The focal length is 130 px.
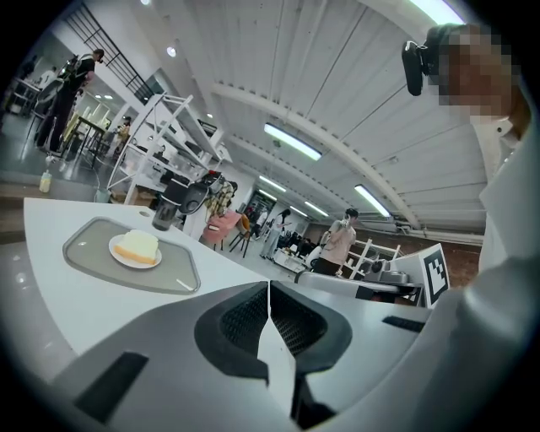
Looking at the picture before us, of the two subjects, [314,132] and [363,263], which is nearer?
[314,132]

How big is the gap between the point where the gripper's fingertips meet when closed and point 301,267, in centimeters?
388.3

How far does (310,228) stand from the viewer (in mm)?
5374

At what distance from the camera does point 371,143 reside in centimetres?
158.1

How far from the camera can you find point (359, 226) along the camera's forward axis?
422.1 centimetres

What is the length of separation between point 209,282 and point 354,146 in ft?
8.949

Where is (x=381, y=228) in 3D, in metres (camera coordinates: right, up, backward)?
(3.638, -0.343, -3.313)

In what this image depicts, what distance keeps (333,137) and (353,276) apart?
3465mm

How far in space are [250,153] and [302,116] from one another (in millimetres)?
2615

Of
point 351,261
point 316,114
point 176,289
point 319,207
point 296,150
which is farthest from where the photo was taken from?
point 319,207

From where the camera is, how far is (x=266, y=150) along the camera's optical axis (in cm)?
372.4

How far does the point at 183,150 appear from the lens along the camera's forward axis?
77.25 inches

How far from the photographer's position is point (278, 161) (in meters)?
3.795

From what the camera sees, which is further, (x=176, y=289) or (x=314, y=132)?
(x=314, y=132)

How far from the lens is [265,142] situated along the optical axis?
10.823 feet

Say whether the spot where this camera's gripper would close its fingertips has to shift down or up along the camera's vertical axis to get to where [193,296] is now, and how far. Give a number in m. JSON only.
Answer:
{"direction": "down", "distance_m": 0.152}

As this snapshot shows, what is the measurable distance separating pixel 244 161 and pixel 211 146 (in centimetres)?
242.6

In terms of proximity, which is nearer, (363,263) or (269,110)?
(269,110)

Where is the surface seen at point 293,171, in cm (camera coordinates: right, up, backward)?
(77.4, 144.5, -384.5)

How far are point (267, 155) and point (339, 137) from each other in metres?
2.357

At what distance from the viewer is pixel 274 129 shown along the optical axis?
6.796 feet

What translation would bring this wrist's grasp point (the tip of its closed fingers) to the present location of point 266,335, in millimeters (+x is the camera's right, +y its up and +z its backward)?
(-14, -259, -157)

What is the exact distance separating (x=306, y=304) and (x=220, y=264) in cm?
53.3

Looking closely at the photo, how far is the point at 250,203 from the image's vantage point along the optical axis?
468.2cm

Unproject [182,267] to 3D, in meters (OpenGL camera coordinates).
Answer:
(-0.273, -0.160, -0.347)

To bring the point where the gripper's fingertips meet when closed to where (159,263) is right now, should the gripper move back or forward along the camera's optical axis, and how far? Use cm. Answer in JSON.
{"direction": "forward", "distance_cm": 18.3}

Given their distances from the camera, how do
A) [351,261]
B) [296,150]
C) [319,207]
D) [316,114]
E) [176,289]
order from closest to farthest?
[176,289] < [316,114] < [296,150] < [351,261] < [319,207]
